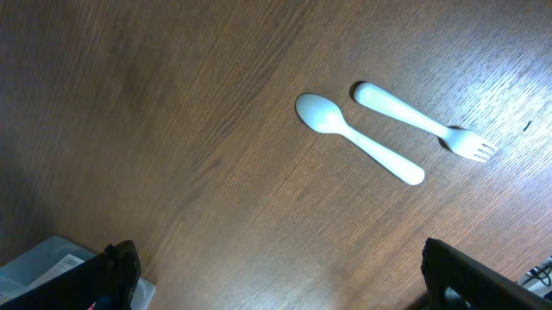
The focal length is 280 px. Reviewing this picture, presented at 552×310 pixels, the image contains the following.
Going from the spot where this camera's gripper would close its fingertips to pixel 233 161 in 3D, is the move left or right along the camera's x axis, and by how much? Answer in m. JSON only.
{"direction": "left", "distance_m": 0.046}

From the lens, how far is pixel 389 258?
13.58 inches

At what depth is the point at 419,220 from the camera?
32.3 cm

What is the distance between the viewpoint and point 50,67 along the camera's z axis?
1.008ft

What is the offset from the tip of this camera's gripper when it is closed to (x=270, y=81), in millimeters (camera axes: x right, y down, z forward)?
(-3, -109, 192)

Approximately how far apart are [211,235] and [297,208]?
0.119 metres

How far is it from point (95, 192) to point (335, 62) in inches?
13.10

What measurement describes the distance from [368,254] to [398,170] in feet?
0.388

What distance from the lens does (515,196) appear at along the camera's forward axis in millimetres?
301

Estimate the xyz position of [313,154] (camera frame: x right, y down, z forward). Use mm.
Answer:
(44, 1, 309)

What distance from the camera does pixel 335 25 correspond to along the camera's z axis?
26.3 cm

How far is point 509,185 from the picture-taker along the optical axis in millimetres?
298

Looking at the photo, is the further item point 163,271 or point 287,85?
point 163,271

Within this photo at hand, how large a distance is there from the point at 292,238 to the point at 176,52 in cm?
25.2

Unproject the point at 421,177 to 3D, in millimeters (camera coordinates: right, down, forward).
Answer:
(159, 26, 299)

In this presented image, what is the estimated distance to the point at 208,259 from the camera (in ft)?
1.231

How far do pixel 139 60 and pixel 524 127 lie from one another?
399 mm

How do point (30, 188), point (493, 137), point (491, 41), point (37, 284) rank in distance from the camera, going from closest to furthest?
point (491, 41) < point (493, 137) < point (37, 284) < point (30, 188)

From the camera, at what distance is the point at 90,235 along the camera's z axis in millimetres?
384

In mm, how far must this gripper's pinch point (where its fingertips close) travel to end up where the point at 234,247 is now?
287

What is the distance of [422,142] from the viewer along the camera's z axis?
29.2 centimetres

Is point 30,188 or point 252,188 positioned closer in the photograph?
point 252,188

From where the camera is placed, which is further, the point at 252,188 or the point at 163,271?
the point at 163,271

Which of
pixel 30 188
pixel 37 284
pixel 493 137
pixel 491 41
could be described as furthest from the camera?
pixel 30 188

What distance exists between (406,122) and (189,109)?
0.229 m

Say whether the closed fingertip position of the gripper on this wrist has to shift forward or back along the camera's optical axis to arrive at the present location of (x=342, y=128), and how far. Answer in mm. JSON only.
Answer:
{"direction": "forward", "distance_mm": 196}

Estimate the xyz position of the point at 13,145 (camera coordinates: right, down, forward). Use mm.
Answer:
(-326, -11, 347)
